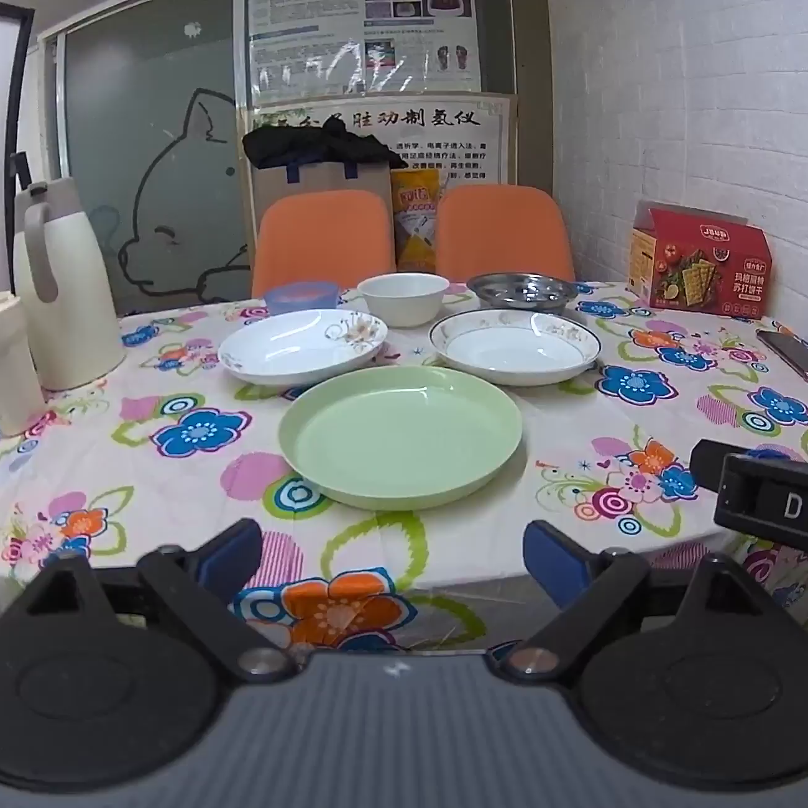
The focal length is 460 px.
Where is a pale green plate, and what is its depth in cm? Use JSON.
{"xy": [400, 435], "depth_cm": 35.6}
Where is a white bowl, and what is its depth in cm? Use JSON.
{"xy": [403, 298], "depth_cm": 52.3}
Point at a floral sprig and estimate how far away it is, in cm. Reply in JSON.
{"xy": [358, 330], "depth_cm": 51.7}
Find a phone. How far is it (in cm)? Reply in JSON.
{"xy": [798, 355], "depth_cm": 45.2}
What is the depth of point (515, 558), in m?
0.245
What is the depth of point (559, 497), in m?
0.286
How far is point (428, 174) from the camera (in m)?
1.412
